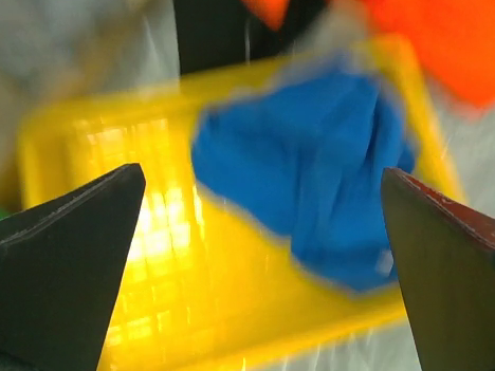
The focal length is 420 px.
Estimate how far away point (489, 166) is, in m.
0.456
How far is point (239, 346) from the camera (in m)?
0.376
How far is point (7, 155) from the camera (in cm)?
35.3
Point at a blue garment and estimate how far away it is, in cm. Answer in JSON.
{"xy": [298, 154], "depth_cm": 40.4}
